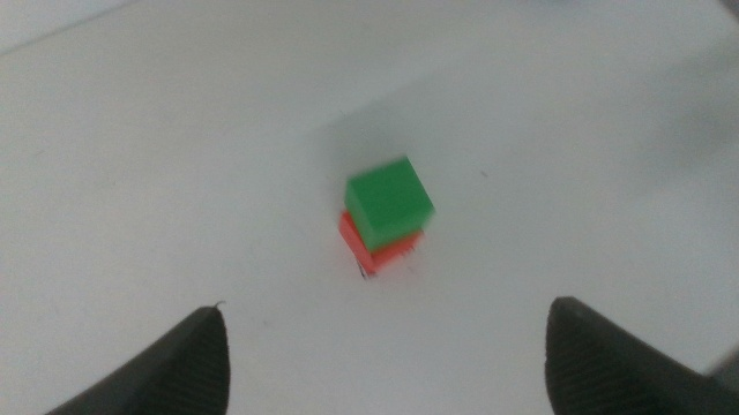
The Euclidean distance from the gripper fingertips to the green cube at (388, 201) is 0.252 m.
